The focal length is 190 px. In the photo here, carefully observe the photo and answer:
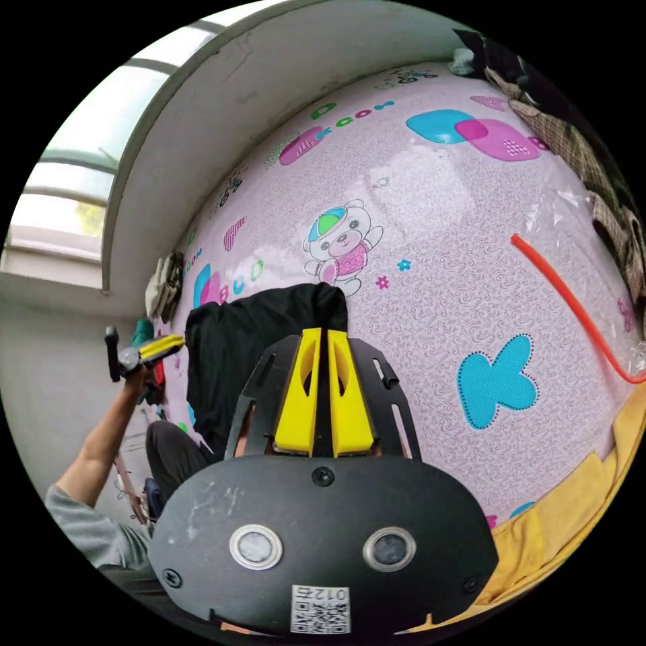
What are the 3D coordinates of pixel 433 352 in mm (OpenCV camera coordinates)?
(122, 25, 190)

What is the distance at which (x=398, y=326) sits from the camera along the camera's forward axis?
214mm

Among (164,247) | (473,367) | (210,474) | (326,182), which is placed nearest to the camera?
(210,474)

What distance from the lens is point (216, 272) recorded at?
49.3 cm

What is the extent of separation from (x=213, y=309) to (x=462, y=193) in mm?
559

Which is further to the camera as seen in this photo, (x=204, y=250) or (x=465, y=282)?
(x=204, y=250)

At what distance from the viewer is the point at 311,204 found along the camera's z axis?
313 mm

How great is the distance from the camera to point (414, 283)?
0.682 ft

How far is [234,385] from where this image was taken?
1.215 ft

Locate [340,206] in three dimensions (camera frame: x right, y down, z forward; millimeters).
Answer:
(28, -206, 276)

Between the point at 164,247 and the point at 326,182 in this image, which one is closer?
the point at 326,182

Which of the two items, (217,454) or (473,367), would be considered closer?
(473,367)

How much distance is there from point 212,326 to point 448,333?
499mm

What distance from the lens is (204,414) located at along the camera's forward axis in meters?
0.451

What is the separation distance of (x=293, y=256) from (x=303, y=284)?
78 mm

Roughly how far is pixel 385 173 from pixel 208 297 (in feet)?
1.776

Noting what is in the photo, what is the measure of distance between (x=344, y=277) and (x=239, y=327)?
0.246 m

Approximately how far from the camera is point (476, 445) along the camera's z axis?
147 mm

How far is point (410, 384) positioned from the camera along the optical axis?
20.0 cm

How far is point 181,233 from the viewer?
83.5 cm

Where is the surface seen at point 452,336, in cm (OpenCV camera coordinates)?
(14.1, 0.8, 18.0)

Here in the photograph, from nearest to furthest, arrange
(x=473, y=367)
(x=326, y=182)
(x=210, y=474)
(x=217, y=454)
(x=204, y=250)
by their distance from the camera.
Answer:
(x=210, y=474) < (x=473, y=367) < (x=326, y=182) < (x=217, y=454) < (x=204, y=250)

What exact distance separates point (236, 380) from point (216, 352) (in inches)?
4.41
